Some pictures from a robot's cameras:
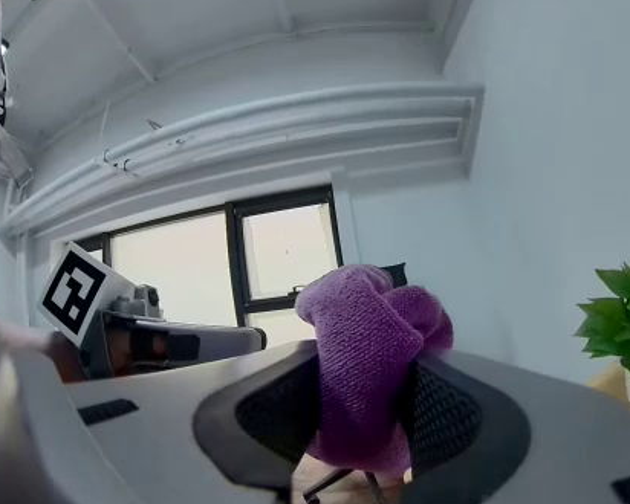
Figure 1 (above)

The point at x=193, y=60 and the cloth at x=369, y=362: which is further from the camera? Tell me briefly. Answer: I think the point at x=193, y=60.
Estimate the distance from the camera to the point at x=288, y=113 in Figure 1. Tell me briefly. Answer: Roughly 4.1 feet.
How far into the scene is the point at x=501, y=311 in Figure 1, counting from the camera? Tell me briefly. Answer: 4.2 feet from the camera.
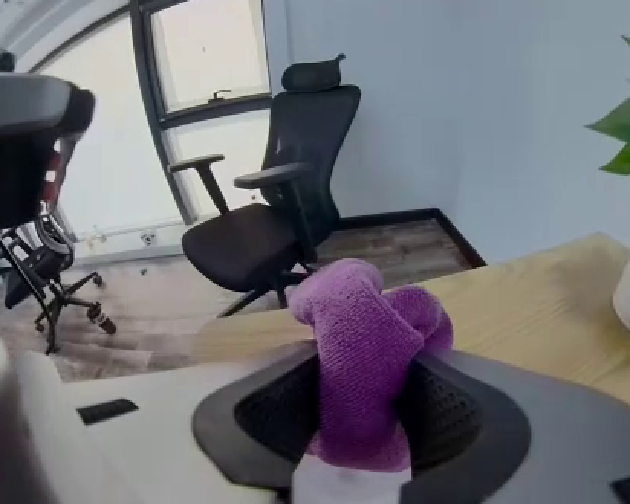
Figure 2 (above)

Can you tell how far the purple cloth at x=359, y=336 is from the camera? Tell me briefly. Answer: Depth: 0.3 feet.
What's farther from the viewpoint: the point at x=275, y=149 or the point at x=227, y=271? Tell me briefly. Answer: That would be the point at x=275, y=149.
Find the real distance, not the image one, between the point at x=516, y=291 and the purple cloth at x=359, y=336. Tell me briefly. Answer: It's about 0.7 feet.
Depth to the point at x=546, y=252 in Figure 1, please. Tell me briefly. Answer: It's roughly 2.6 feet from the lens.
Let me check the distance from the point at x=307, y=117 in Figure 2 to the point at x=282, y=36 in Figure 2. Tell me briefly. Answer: They're about 1.7 feet apart.
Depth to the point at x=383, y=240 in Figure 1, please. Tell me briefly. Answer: I'd estimate 5.2 feet.
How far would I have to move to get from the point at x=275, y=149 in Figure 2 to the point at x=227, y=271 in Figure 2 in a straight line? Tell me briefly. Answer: Roughly 2.2 feet in a straight line.
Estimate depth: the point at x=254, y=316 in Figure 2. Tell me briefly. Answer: 0.8 feet, roughly.
